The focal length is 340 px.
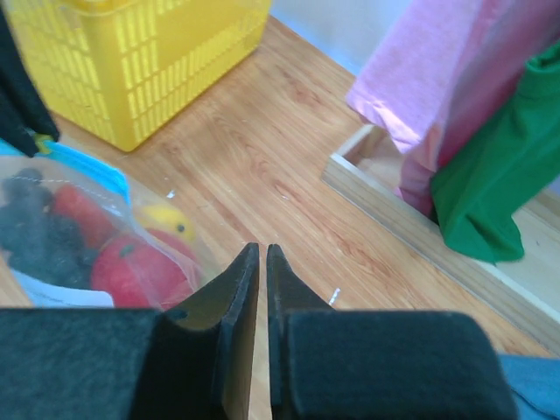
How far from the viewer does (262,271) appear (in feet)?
1.386

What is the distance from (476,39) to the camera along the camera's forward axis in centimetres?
26.8

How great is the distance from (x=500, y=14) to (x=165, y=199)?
39.9 cm

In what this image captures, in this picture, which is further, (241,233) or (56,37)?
(241,233)

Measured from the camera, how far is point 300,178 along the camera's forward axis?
1.711 ft

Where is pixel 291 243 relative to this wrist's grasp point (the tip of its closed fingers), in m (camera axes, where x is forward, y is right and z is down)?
(0.306, 0.026, 0.028)

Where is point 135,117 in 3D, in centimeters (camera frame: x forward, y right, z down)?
(43.2, -18.2, -11.5)

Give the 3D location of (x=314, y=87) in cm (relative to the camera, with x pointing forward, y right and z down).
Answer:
(66.1, 7.2, -23.5)

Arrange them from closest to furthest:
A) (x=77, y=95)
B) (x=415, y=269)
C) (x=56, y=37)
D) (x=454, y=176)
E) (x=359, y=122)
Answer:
1. (x=56, y=37)
2. (x=454, y=176)
3. (x=77, y=95)
4. (x=415, y=269)
5. (x=359, y=122)

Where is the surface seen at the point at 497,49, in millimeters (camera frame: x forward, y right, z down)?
(299, 195, -141)

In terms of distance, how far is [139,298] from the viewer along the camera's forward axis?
241mm

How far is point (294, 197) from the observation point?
499 millimetres

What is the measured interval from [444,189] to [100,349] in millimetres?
442

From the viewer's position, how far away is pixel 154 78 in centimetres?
42.0

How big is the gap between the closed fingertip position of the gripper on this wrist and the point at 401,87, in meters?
0.227

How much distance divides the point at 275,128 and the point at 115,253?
384 mm

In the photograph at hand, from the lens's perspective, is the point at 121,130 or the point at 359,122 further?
the point at 359,122

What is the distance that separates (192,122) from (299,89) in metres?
0.225

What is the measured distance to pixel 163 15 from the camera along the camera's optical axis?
1.192 feet

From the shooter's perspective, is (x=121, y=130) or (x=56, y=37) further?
(x=121, y=130)

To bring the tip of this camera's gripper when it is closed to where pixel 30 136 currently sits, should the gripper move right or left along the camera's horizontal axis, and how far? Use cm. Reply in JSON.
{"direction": "left", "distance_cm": 12.5}

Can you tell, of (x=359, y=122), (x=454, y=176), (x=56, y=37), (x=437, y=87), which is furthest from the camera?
(x=359, y=122)

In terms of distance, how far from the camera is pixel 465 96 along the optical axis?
35.6 cm

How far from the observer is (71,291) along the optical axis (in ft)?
0.781

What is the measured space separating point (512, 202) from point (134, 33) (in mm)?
528

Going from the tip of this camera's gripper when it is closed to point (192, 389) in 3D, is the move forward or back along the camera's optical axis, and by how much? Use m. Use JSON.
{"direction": "back", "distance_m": 0.099}

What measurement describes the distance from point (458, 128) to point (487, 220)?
168 mm
